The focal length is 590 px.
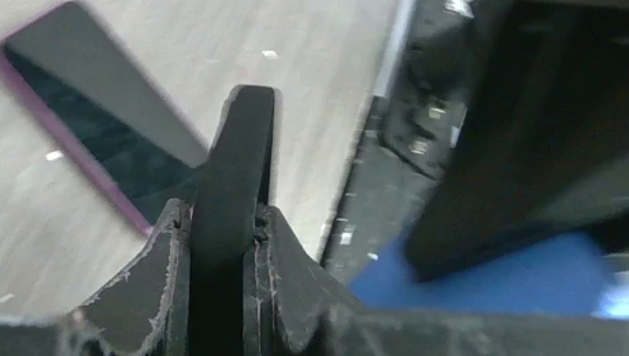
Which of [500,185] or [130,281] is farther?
[500,185]

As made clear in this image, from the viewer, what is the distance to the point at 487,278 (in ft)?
0.497

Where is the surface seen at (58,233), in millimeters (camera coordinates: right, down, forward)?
(-139, 31, 310)

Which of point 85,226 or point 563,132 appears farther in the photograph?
point 85,226

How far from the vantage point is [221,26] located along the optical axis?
0.418 metres

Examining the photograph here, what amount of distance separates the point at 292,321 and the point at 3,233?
267mm

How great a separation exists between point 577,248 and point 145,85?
280 mm

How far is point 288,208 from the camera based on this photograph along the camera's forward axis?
0.419 m

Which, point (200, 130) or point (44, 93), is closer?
point (44, 93)

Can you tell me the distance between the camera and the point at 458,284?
0.513 ft

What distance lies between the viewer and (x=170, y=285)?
3.55 inches

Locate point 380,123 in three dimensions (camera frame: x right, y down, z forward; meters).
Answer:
(0.053, -0.045, 0.500)

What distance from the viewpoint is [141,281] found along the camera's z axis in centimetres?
9.1

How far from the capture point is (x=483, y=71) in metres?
0.165

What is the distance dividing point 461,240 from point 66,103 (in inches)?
9.90

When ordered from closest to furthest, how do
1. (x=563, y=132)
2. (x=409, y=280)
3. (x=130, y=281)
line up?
(x=130, y=281) → (x=563, y=132) → (x=409, y=280)

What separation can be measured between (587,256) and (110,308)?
107mm

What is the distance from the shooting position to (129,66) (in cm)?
35.4

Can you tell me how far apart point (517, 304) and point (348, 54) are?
38.4 cm

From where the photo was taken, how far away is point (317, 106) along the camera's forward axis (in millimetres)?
462

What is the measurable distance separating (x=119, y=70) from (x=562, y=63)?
0.893ft

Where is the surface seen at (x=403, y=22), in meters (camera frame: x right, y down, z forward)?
(0.081, -0.145, 0.557)

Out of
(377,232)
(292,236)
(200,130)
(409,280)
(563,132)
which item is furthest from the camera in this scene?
(377,232)
